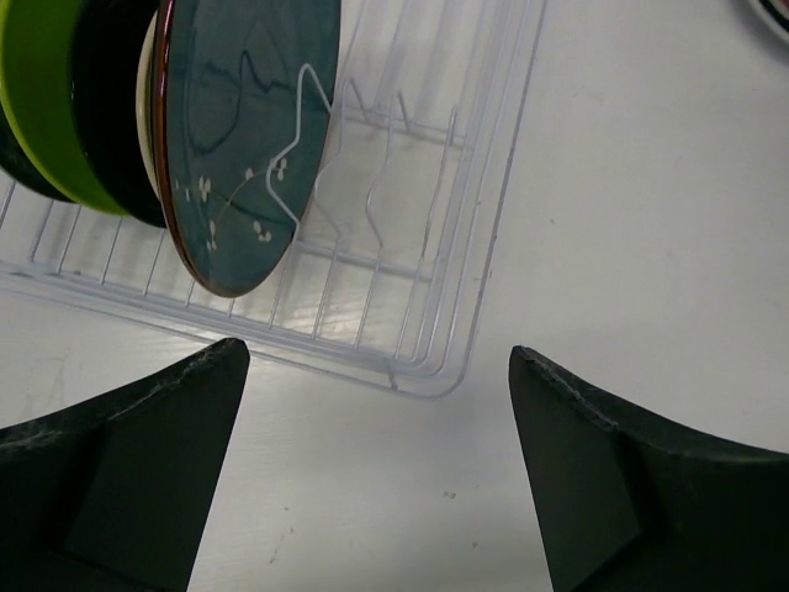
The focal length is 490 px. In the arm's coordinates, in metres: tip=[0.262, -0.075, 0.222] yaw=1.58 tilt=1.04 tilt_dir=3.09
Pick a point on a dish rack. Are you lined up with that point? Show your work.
Dish rack: pixel (371, 301)
Where the gripper would land if lowered vertically: (358, 367)
Gap right in the picture ≈ 0.008 m
Gap up in the picture ≈ 0.049 m
Picture right, in the arm's axes = (cos(yaw), sin(yaw)) = (cos(1.58), sin(1.58)) = (-0.009, 1.000)
Picture up, in the arm's axes = (-sin(yaw), cos(yaw)) = (-1.000, -0.009)
Move = gap right × picture right + gap up × picture up = 0.008 × (-0.009, 1.000) + 0.049 × (-1.000, -0.009) = (-0.049, 0.008) m
New position = tip + move = (0.262, -0.075) + (-0.049, 0.008) = (0.213, -0.067) m
Distance to move = √((-0.049)² + 0.008²) = 0.050 m
Lined up (within 0.02 m)? 0.050 ≥ 0.02, so no
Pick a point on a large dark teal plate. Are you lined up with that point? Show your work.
Large dark teal plate: pixel (215, 132)
Where the gripper would land if lowered vertically: (358, 367)
Gap right in the picture ≈ -0.066 m
Gap up in the picture ≈ 0.095 m
Picture right, in the arm's axes = (cos(yaw), sin(yaw)) = (cos(1.58), sin(1.58)) = (-0.009, 1.000)
Picture up, in the arm's axes = (-sin(yaw), cos(yaw)) = (-1.000, -0.009)
Move = gap right × picture right + gap up × picture up = -0.066 × (-0.009, 1.000) + 0.095 × (-1.000, -0.009) = (-0.094, -0.067) m
New position = tip + move = (0.262, -0.075) + (-0.094, -0.067) = (0.168, -0.142) m
Distance to move = √((-0.094)² + (-0.067)²) = 0.115 m
Lined up (within 0.02 m)? 0.115 ≥ 0.02, so no
